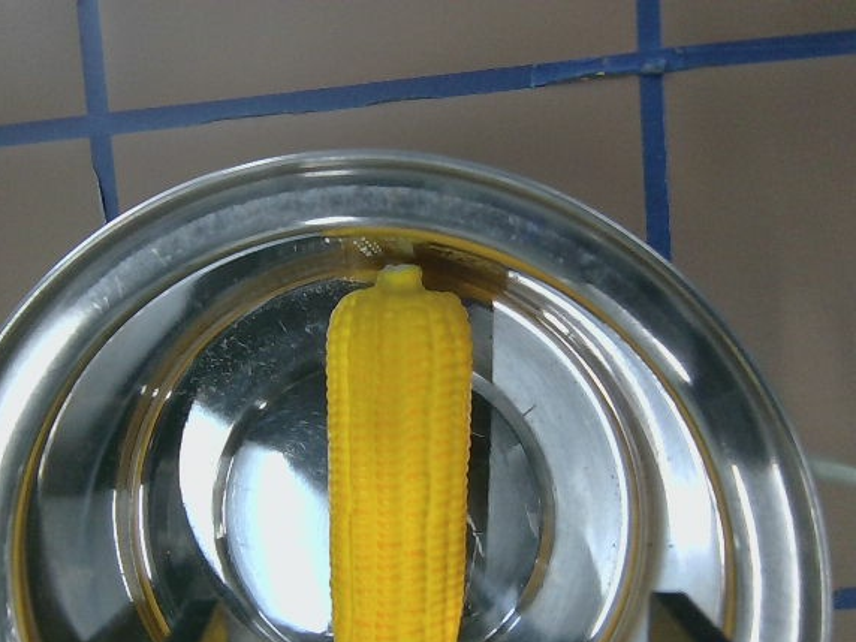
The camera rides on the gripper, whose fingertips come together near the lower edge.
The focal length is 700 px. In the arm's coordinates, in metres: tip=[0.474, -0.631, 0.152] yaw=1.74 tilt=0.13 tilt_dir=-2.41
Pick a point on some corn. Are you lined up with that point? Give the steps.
Corn: at (398, 337)
Spot straight below the gripper: (433, 536)
Offset right in the picture ≈ -0.009 m
Offset up in the picture ≈ 0.066 m
Picture right, in the arm's axes = (cos(yaw), sin(yaw)) = (cos(1.74), sin(1.74)) = (-0.168, 0.986)
Picture up, in the arm's axes = (-sin(yaw), cos(yaw)) = (-0.986, -0.168)
Move = offset right × picture right + offset up × picture up = -0.009 × (-0.168, 0.986) + 0.066 × (-0.986, -0.168) = (-0.064, -0.020) m
Target = tip + move = (0.474, -0.631) + (-0.064, -0.020) = (0.410, -0.651) m
Distance to move = √((-0.064)² + (-0.020)²) = 0.067 m
Lined up (within 0.02 m)? 0.067 ≥ 0.02, so no
